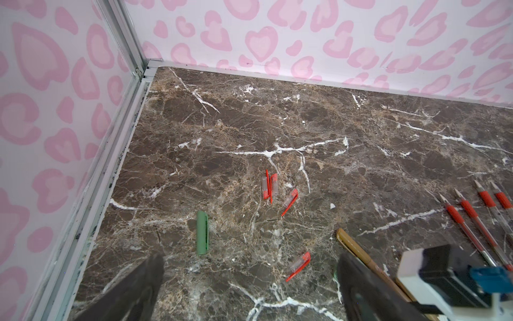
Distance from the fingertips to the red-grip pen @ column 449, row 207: forty-four centimetres.
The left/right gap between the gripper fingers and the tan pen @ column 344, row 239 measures fifteen centimetres to the right.
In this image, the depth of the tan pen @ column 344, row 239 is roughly twenty-eight centimetres.
